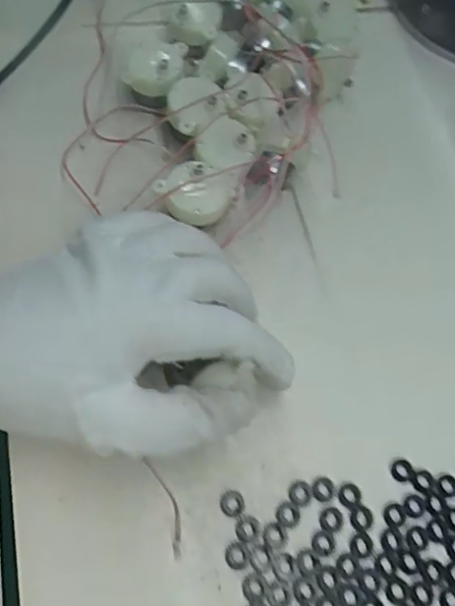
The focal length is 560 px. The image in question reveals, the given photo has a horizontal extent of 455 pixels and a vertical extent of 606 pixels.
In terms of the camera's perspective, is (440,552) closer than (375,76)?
Yes

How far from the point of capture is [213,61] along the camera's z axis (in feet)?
1.024

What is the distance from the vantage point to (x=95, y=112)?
1.011 ft

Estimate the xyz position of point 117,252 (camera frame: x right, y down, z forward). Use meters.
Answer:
(-0.048, -0.022, 0.240)

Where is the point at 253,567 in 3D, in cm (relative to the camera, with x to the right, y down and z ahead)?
(1.0, 10.8, 24.1)

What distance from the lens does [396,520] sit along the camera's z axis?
259 mm

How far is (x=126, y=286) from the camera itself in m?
0.226

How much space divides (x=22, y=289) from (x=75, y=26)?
0.198 meters

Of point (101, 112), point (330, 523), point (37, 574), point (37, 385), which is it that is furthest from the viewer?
point (101, 112)

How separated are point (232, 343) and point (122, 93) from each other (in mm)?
170

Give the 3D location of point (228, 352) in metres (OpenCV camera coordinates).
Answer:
(0.000, 0.019, 0.228)

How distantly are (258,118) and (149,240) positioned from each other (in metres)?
0.102

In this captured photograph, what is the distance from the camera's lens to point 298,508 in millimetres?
253

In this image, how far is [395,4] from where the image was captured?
0.395 m

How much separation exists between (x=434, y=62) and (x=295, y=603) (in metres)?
0.324

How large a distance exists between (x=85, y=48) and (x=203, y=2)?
0.076 metres

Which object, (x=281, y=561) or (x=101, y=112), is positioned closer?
(x=281, y=561)

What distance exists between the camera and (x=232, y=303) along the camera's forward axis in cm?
24.4

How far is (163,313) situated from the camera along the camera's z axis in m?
0.223

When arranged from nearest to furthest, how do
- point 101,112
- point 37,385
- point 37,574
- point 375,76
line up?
1. point 37,385
2. point 37,574
3. point 101,112
4. point 375,76

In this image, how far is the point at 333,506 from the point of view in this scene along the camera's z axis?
0.842 ft

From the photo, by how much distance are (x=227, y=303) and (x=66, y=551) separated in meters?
0.118

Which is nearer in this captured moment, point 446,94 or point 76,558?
point 76,558
